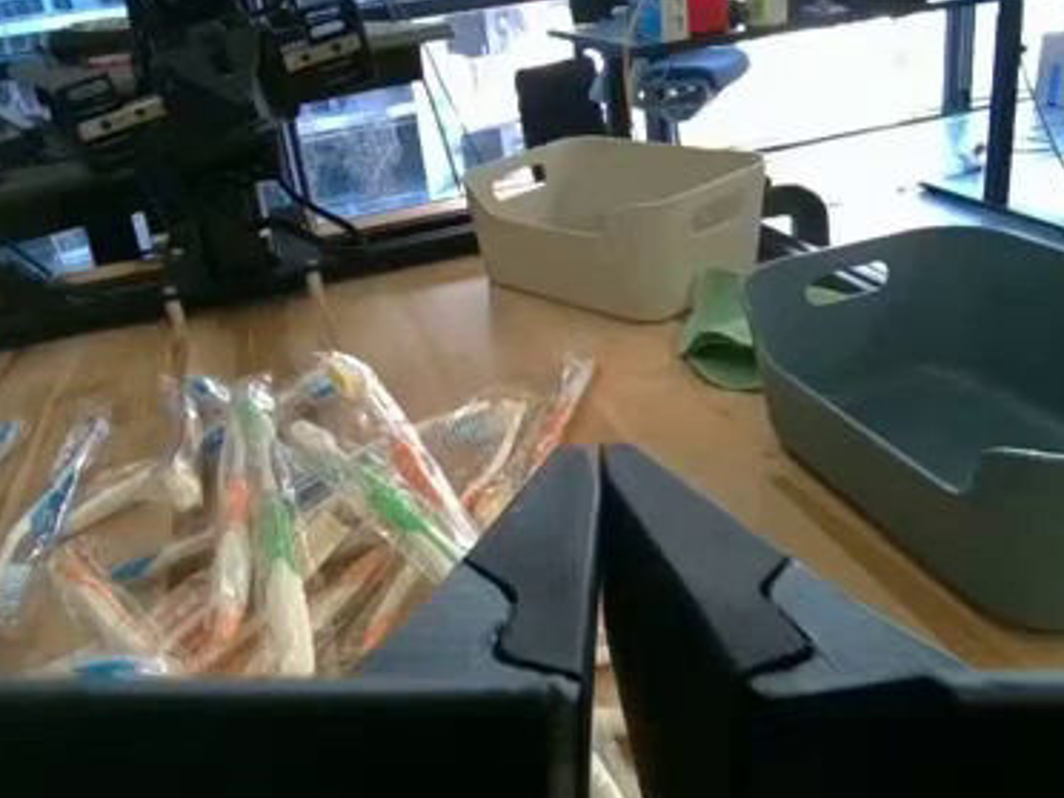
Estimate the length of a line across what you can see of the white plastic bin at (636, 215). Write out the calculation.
Actual size ≈ 20.0 cm
Edge pixels: (472, 213), (757, 243)
Size in the image = √((757 - 472)² + (243 - 213)²) = 287 px
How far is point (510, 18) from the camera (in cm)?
362.9
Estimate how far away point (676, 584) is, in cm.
7.0
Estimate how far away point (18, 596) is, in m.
0.380
